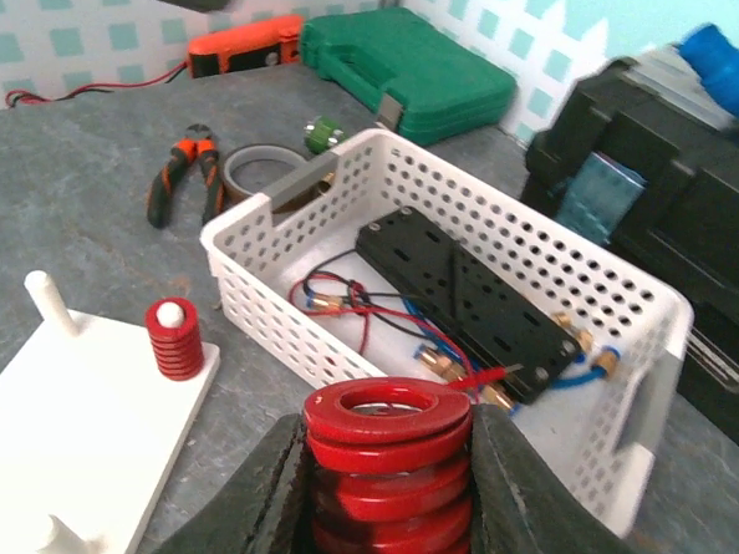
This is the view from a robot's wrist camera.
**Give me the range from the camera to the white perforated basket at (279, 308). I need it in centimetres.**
30.3

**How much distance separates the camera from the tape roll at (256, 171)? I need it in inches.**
19.7

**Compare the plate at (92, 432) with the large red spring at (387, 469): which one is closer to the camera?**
large red spring

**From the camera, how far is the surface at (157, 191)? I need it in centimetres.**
43.0

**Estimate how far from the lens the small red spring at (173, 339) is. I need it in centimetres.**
28.9

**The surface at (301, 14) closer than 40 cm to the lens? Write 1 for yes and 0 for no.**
0

